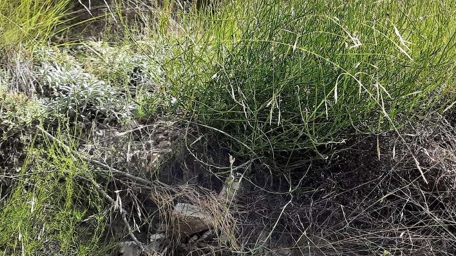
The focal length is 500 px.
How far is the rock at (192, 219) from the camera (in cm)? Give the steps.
Endpoints: (171, 219), (214, 219)
True span: about 14.4 cm
Span in pixels = 214 - 171 = 43 px
Distance = focal length * true span / span in pixels = 500 * 14.4 / 43 = 167.4 cm
